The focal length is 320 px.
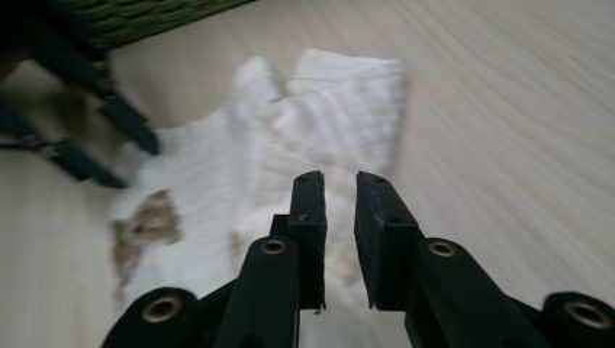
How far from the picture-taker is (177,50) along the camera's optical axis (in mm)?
262

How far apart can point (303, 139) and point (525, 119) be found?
144 millimetres

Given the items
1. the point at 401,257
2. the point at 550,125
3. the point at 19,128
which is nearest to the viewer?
the point at 401,257

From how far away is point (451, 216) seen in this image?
174 millimetres

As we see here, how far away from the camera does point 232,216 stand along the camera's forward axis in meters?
0.183

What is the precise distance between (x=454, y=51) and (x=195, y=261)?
232 millimetres

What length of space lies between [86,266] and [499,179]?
241mm

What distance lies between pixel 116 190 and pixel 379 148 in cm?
16.8

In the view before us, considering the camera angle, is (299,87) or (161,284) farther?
(299,87)

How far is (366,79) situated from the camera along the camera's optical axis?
228 mm

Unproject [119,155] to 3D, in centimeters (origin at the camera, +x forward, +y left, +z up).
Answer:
(21.1, 12.6, 1.2)

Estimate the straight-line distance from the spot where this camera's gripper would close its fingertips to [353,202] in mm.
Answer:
72

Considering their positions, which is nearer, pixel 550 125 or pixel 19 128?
pixel 19 128

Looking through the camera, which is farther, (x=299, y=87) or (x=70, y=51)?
(x=299, y=87)

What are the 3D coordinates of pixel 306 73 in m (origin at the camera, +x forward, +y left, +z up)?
(0.237, 0.000, 0.075)

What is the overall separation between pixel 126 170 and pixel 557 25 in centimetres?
33.4

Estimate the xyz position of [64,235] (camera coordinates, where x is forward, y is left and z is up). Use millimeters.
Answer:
(185, 144, -37)

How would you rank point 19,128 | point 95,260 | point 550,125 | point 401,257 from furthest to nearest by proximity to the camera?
point 550,125
point 95,260
point 19,128
point 401,257

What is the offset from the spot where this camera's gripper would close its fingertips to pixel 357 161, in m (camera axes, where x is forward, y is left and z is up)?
(0.083, -0.022, 0.014)

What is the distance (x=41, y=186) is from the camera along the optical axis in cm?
20.5

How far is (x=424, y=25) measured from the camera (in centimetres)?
25.4

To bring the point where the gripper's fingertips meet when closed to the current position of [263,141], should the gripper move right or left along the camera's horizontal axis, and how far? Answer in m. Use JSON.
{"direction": "left", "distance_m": 0.038}

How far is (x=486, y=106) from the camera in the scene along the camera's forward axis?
0.209 m

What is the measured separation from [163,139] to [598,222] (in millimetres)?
263

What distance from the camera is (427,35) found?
24.8 cm

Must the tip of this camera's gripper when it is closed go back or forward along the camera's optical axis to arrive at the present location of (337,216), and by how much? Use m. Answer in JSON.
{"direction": "forward", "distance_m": 0.066}

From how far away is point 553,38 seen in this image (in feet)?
0.776
